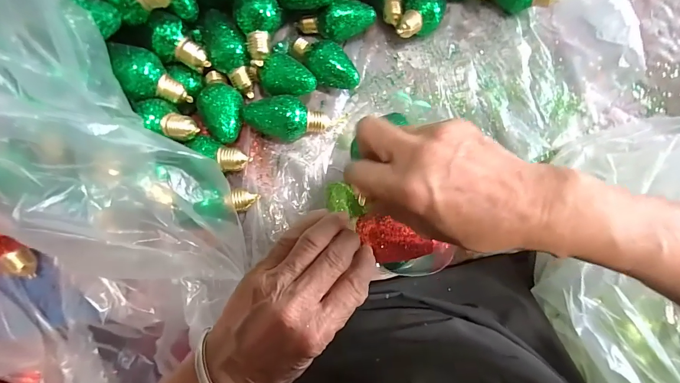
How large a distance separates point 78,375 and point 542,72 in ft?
2.190

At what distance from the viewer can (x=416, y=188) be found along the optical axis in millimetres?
180

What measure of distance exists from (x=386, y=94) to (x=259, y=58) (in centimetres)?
16.5

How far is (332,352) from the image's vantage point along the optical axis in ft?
0.777

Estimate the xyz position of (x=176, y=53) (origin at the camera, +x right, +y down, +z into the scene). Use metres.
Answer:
(-0.181, -0.153, 0.371)

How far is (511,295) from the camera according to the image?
1.161 ft

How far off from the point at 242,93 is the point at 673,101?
1.867ft

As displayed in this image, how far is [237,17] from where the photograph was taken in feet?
1.248

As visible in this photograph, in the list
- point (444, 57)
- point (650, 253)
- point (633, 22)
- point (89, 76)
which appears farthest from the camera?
point (444, 57)

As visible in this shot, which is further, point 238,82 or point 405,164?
point 238,82

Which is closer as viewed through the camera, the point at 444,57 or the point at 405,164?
the point at 405,164

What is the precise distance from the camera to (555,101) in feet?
1.446

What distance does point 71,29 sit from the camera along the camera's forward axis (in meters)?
0.274

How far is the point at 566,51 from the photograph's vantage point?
0.464 metres

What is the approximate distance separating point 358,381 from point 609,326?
272 millimetres

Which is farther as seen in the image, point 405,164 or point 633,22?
point 633,22

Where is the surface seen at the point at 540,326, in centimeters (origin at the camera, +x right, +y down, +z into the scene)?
(20.5, 13.7, 34.1)

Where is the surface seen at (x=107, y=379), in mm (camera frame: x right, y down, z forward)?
(-257, 208, 371)

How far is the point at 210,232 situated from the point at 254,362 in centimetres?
17.4

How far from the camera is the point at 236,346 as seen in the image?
0.641 ft

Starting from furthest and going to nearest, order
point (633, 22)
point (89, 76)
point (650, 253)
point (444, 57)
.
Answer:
point (444, 57), point (633, 22), point (89, 76), point (650, 253)

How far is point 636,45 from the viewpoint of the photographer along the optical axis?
355 millimetres

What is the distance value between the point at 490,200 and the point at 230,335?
0.551 feet
